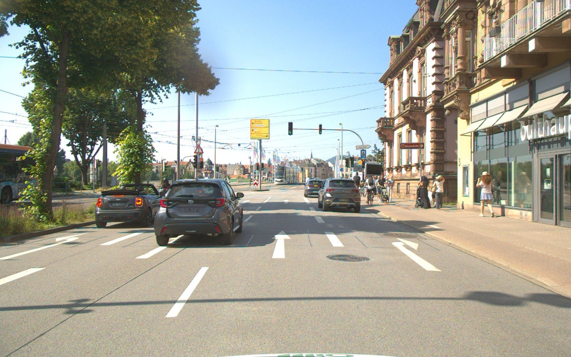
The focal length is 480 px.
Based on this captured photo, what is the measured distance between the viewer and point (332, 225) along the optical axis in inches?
618

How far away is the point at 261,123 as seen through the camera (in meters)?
57.1

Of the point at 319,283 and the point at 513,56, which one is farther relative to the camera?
the point at 513,56

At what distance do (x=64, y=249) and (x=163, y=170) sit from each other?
3581 cm

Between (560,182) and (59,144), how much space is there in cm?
1628

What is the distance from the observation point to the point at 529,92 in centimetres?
1666

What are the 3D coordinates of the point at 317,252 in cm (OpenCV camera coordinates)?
(56, 149, 976)

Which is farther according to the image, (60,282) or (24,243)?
(24,243)

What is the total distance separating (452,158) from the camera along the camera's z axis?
1131 inches

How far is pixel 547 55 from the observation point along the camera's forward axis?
16.0 meters

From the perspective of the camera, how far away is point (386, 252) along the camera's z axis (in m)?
10.1

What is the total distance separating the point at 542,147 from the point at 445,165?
12.8m

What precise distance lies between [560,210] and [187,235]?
454 inches

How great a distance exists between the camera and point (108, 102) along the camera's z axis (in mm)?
54817

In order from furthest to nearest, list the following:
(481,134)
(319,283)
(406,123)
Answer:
(406,123), (481,134), (319,283)

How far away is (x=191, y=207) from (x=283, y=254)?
2.29m

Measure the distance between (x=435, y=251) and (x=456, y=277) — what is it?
281 cm

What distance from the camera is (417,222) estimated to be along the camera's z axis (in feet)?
55.5

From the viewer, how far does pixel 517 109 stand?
1751 cm

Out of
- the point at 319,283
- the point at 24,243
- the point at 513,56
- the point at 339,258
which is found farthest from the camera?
the point at 513,56

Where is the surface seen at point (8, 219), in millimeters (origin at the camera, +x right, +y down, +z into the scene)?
(-7633, 1141, 13002)

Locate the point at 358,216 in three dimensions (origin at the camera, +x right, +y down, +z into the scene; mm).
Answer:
(2806, 1598, 19853)

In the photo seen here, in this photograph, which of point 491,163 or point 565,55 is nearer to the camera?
point 565,55
